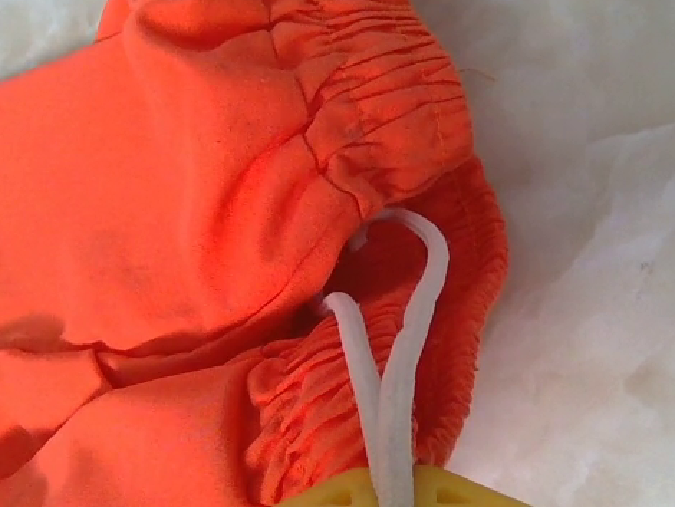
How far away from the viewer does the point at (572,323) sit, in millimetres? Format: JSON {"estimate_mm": 157}
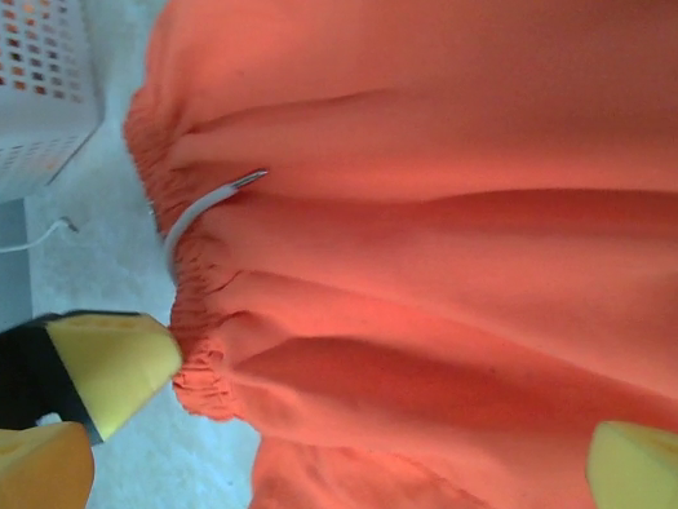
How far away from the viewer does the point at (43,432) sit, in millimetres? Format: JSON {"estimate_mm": 83}
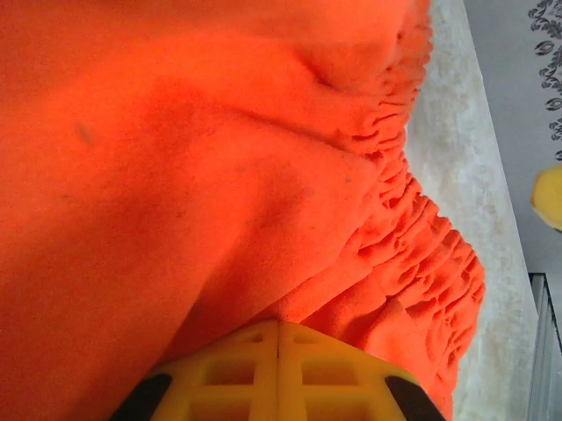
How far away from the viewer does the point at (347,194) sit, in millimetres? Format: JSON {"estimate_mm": 88}
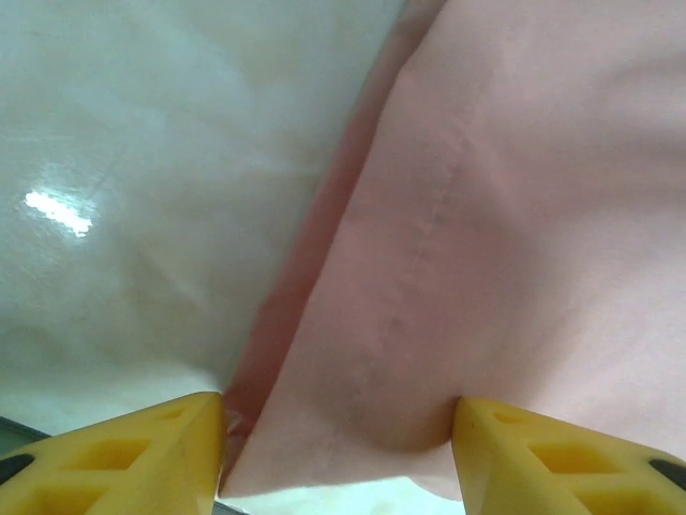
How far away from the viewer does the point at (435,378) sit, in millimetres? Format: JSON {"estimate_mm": 111}
